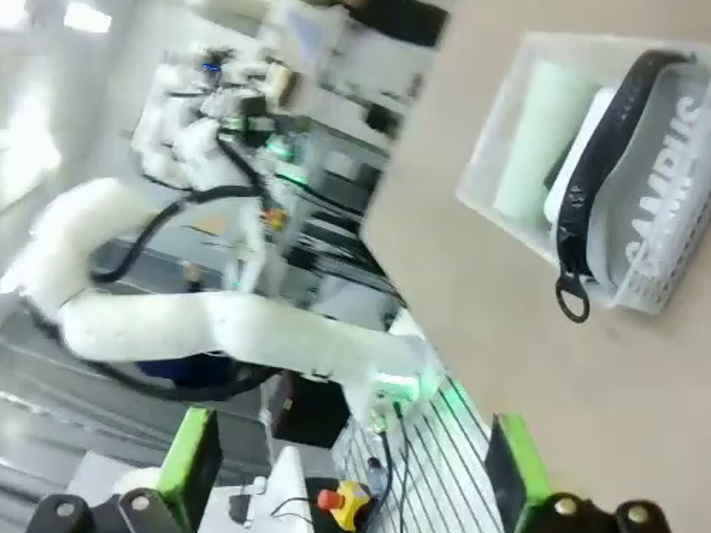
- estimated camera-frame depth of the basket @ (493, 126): 22 inches
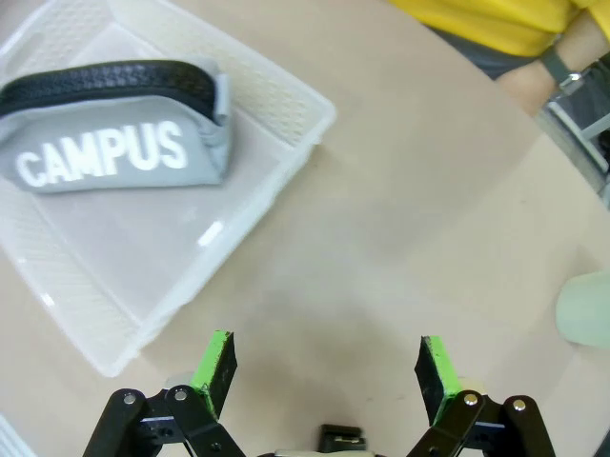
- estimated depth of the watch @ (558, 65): 11 inches
